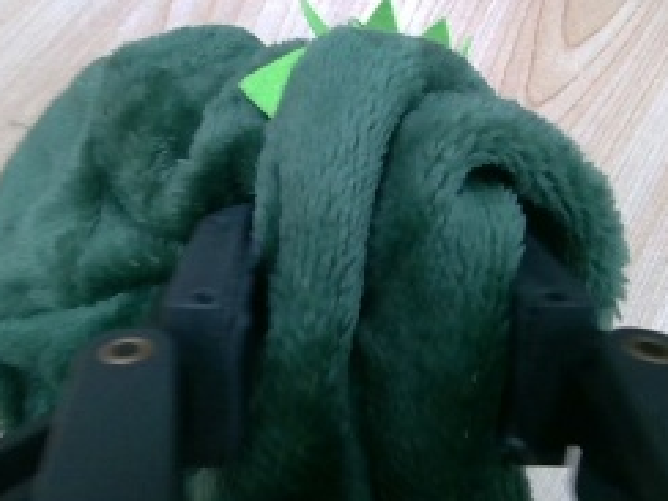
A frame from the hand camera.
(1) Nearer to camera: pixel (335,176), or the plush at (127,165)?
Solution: Pixel (335,176).
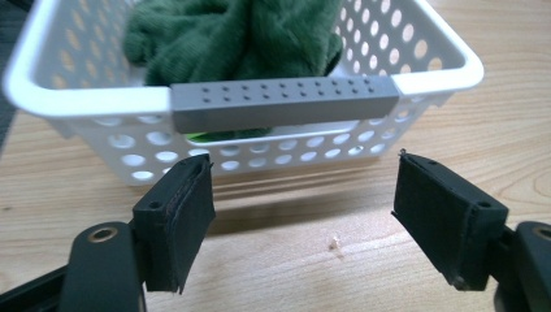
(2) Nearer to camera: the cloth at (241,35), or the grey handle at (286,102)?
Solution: The grey handle.
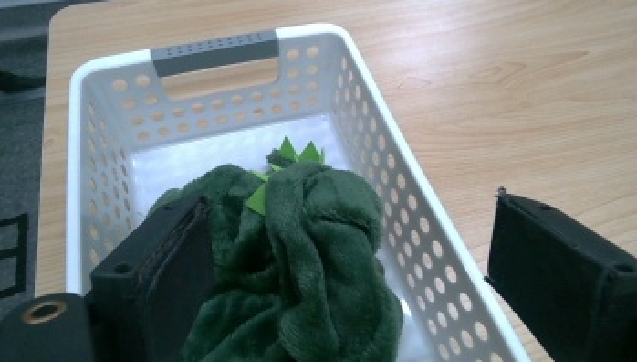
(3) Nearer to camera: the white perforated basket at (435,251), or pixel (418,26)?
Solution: The white perforated basket at (435,251).
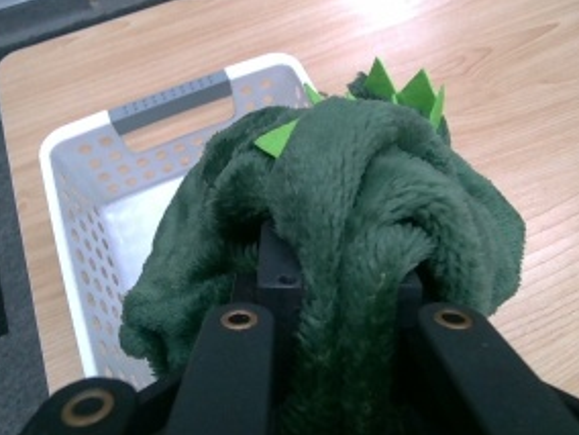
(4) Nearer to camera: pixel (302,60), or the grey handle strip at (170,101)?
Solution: The grey handle strip at (170,101).
